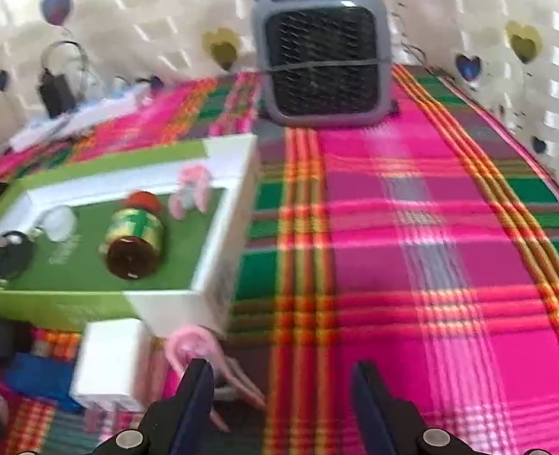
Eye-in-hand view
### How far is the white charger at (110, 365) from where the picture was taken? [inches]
Approximately 5.5 in.

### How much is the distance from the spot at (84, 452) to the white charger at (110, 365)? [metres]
I'd say 0.044 m.

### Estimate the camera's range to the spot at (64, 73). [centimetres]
Roughly 53.0 cm from the viewpoint.

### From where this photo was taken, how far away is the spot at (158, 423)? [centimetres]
Depth: 7.7 cm.

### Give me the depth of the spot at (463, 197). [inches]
Estimated at 8.9 in.

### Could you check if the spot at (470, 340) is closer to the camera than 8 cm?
Nope

